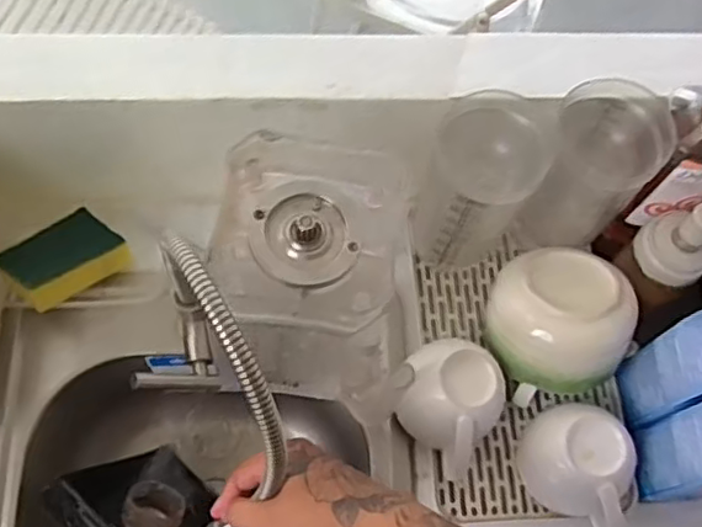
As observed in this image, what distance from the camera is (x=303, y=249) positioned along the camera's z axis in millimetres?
496

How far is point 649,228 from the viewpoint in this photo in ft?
2.010

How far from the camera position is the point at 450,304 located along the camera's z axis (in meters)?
0.684

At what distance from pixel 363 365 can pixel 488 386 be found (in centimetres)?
10.2

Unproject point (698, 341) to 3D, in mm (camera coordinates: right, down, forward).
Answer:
(254, 60, 543)

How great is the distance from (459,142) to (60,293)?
0.364 metres

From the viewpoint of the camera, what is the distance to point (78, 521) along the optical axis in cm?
55.3

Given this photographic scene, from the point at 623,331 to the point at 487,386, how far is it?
0.379 ft

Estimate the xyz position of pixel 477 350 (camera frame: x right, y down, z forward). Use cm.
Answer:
(10.2, 7.3, 59.4)

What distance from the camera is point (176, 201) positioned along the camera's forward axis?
67.6cm

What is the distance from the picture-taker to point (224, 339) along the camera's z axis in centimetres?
41.6

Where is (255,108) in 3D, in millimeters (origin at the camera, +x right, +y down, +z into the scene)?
(-80, -125, 609)

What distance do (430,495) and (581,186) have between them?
28.2cm

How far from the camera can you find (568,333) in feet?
1.892

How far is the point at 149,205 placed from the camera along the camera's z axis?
2.240ft

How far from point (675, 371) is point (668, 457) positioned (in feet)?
0.228

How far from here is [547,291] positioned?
0.587 meters
